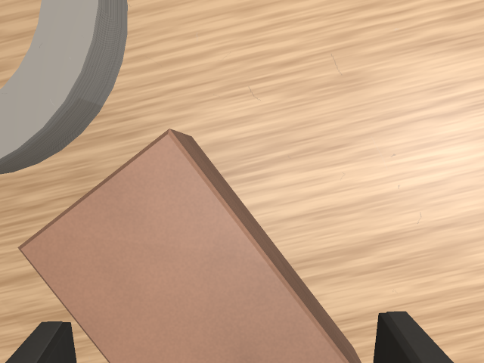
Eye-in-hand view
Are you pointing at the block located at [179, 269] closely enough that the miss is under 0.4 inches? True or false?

false

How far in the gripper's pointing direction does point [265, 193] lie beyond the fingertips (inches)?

1.6 inches

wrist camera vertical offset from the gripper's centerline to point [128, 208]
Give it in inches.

1.4 inches up

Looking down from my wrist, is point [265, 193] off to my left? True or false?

false

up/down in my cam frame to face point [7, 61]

up

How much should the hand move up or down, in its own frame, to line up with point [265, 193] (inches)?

1.2 inches up

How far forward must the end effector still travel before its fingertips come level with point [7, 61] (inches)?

2.2 inches

